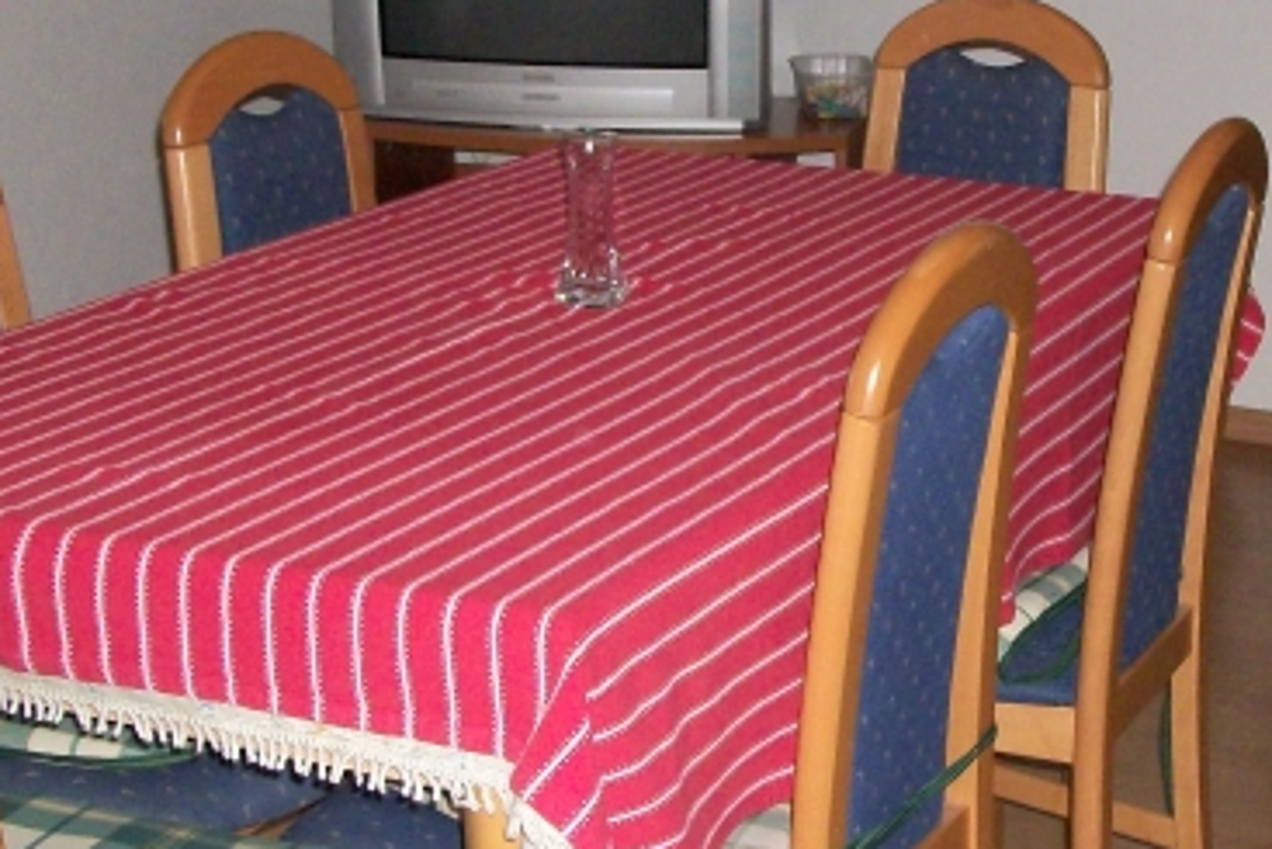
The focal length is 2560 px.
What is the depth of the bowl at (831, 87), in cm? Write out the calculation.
Edges: (791, 69), (873, 69)
Physical size ≈ 14.9 cm
Size in pixels = 873 - 791 = 82 px
Depth = focal length * physical size / size in pixels = 2560 * 14.9 / 82 = 465.2 cm
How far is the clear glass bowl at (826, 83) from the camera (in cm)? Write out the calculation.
Edges: (791, 69), (873, 69)
Physical size ≈ 15.0 cm
Size in pixels = 873 - 791 = 82 px
Depth = focal length * physical size / size in pixels = 2560 * 15.0 / 82 = 468.3 cm
